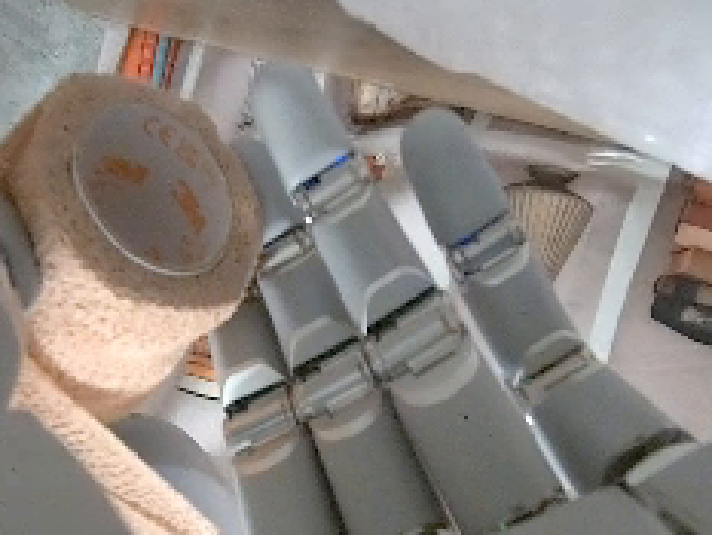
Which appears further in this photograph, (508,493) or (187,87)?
(187,87)

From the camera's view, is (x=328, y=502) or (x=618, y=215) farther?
(x=618, y=215)

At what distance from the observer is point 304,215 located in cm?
12.7

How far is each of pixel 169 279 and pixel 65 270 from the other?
1.6cm

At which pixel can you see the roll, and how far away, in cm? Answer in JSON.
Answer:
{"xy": [126, 215], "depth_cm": 11.1}

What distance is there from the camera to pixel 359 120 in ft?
2.348

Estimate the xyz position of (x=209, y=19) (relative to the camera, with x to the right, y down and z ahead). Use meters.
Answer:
(-0.149, -0.221, 0.705)

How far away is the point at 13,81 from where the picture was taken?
881 mm

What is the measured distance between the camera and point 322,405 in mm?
114

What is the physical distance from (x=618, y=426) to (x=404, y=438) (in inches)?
1.27

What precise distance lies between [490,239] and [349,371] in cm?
3.5

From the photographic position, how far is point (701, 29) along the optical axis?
132 mm

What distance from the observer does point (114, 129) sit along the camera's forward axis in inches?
4.47

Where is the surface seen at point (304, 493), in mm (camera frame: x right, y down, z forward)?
(-9, 35, 109)

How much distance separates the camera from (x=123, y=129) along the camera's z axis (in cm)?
11.4

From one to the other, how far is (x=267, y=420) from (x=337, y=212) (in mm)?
36

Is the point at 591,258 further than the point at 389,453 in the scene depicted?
Yes

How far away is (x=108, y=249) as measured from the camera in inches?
4.19
